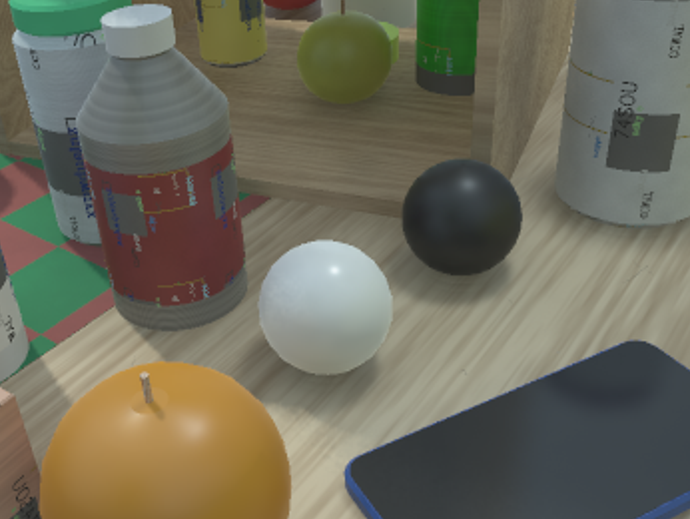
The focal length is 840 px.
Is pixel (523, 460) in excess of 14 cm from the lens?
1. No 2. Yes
2.
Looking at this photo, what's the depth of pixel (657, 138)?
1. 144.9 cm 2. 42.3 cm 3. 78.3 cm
2.
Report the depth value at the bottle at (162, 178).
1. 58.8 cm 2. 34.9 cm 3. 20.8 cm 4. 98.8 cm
2.
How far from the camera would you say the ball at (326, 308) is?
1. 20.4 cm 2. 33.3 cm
2.
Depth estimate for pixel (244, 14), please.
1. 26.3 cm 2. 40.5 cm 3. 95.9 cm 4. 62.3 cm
4.
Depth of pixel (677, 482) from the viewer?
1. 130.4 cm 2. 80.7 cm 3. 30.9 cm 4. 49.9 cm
3.
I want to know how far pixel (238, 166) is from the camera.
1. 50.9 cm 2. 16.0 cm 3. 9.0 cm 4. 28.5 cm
1.
